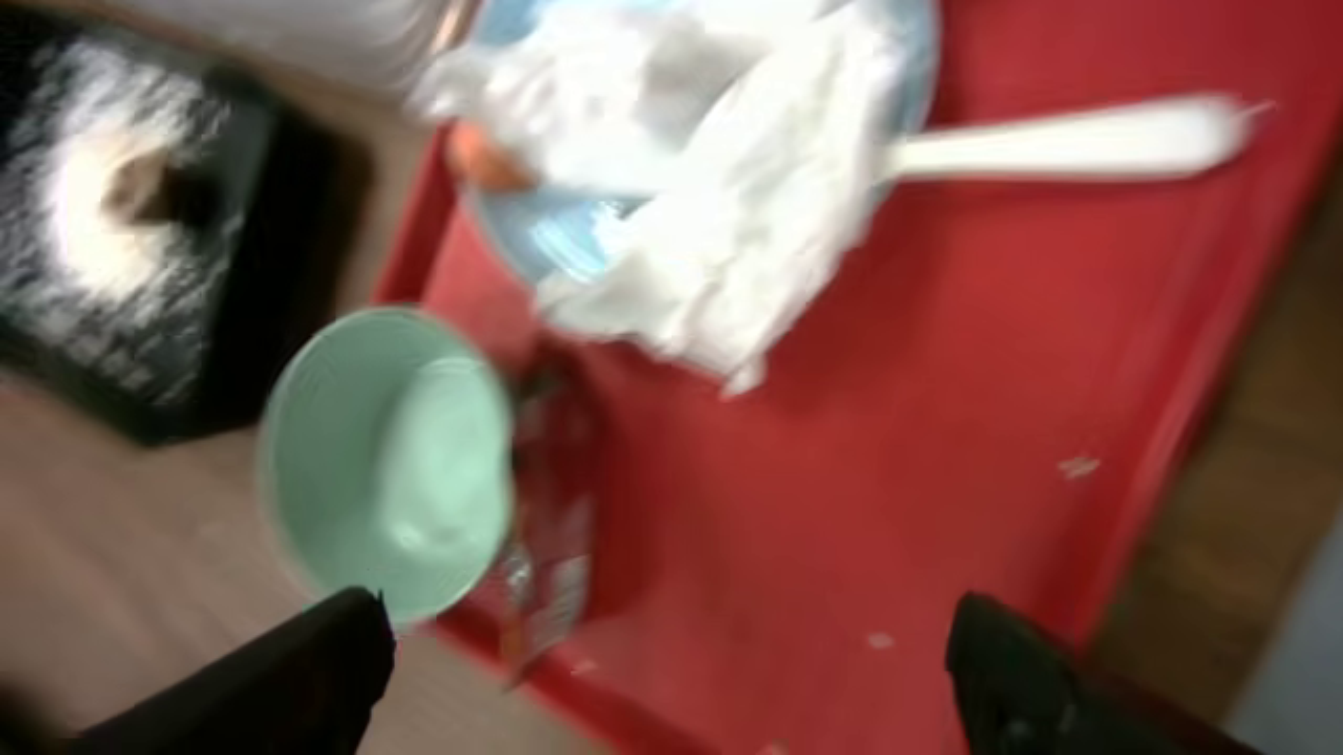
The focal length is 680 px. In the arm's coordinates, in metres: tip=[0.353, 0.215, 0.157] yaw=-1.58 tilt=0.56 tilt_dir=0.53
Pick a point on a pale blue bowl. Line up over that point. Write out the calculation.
Pale blue bowl: at (538, 223)
Spot straight below the gripper: (804, 490)
Error right in the image ~ -0.109 m
Error up in the image ~ 0.108 m
Image right, in the arm's axes = (cos(yaw), sin(yaw)) = (cos(-1.58), sin(-1.58)) = (-0.009, -1.000)
Image up, in the arm's axes = (-sin(yaw), cos(yaw)) = (1.000, -0.009)
Move = error right * image right + error up * image up = -0.109 * (-0.009, -1.000) + 0.108 * (1.000, -0.009) = (0.109, 0.108) m
Target = tip + move = (0.353, 0.215) + (0.109, 0.108) = (0.462, 0.323) m
Distance to move = sqrt(0.109**2 + 0.108**2) = 0.153 m
Lined up before moving (within 0.02 m)? 0.153 >= 0.02, so no
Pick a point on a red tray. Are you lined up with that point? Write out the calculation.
Red tray: at (939, 462)
Spot straight below the gripper: (804, 490)
Error right in the image ~ 0.047 m
Error up in the image ~ 0.011 m
Image right, in the arm's axes = (cos(yaw), sin(yaw)) = (cos(-1.58), sin(-1.58)) = (-0.009, -1.000)
Image up, in the arm's axes = (-sin(yaw), cos(yaw)) = (1.000, -0.009)
Move = error right * image right + error up * image up = 0.047 * (-0.009, -1.000) + 0.011 * (1.000, -0.009) = (0.011, -0.047) m
Target = tip + move = (0.353, 0.215) + (0.011, -0.047) = (0.364, 0.168) m
Distance to move = sqrt(0.011**2 + (-0.047)**2) = 0.048 m
Lined up (within 0.02 m)? 0.048 >= 0.02, so no
